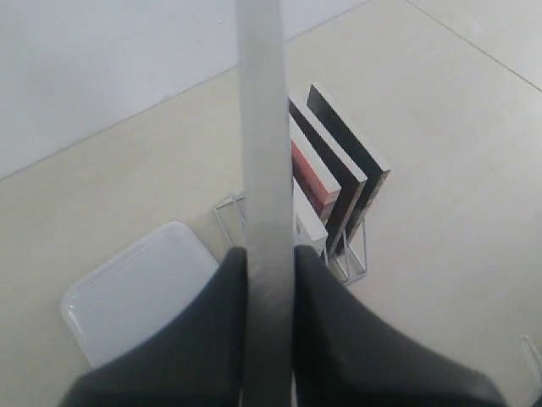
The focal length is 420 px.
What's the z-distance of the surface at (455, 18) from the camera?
The camera sees the surface at (455, 18) at a depth of 0.905m.

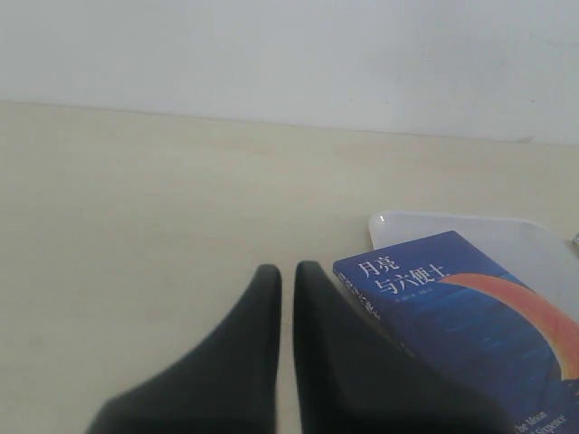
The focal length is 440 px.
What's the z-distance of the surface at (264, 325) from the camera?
The camera sees the surface at (264, 325) at a depth of 0.083m.

